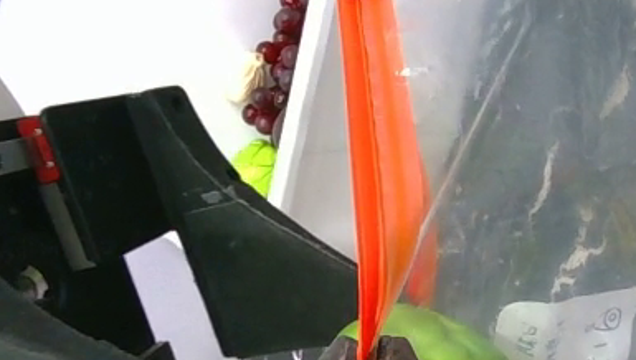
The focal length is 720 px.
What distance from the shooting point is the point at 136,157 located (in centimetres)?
25.3

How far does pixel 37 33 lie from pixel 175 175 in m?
0.470

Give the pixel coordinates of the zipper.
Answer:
(380, 144)

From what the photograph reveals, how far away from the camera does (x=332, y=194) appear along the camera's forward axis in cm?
45.3

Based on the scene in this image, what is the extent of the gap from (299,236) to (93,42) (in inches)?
19.88

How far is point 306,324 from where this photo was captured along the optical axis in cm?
24.6

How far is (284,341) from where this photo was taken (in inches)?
9.87

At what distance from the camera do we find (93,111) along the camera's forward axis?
0.792 feet

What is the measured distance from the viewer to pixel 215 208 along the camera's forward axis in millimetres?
251

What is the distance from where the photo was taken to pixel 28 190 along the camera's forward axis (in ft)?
0.742

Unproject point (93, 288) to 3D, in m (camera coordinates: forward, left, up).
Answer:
(0.236, 0.071, -0.035)

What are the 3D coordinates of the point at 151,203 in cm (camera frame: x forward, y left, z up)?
(25.3, 5.6, -0.9)

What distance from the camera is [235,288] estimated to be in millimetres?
254

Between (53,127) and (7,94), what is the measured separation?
0.023 metres
